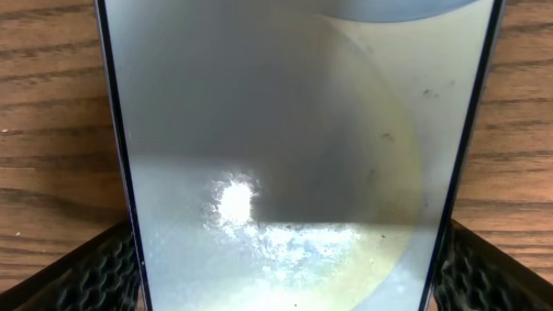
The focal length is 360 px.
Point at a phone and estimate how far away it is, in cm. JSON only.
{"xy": [298, 26], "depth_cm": 6.4}
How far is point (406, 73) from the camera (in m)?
0.07
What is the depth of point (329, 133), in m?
0.07
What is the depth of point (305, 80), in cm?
6.8
